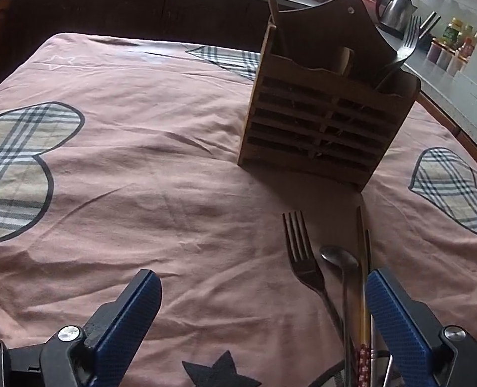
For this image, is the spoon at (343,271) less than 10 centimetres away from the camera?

No

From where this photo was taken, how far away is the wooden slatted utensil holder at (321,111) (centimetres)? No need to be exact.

26 centimetres

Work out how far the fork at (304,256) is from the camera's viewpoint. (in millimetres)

237 millimetres

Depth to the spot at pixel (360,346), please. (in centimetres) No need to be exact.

18 centimetres

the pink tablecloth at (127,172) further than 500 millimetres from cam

No

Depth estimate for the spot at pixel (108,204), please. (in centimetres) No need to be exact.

23 centimetres

